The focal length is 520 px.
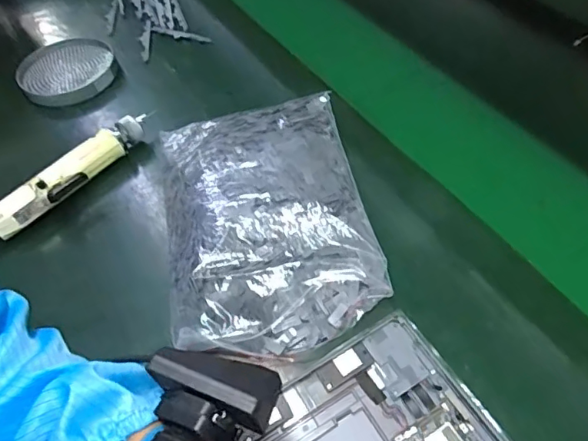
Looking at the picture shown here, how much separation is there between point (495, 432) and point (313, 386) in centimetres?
12.5

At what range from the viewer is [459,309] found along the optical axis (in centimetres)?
41.6

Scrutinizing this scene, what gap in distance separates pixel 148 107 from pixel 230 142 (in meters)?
0.17

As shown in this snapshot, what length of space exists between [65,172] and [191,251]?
0.17m

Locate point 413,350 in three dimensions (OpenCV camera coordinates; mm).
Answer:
(87, 95, 371)

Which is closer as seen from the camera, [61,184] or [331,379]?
[331,379]

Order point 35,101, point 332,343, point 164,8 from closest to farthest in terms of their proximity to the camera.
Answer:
1. point 332,343
2. point 35,101
3. point 164,8

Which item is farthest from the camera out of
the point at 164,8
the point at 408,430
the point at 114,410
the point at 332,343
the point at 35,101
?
the point at 164,8

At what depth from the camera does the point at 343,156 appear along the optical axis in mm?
522

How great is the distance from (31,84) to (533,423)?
0.64 meters

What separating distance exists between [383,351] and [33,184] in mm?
365

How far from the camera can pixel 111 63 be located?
2.157 ft

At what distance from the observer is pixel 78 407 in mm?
274

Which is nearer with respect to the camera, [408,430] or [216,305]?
[408,430]

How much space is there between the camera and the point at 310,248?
447 millimetres

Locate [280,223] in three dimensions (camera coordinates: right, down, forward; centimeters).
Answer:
(-1.2, 0.3, 45.8)

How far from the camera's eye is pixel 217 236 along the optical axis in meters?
0.45

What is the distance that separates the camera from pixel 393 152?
0.55m

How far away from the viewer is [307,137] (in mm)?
517

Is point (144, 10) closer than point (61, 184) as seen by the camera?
No

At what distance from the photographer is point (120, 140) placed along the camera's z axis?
56.3cm

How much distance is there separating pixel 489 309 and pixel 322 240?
5.91 inches

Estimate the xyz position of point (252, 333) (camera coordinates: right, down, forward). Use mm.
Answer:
(-32, 89, 412)
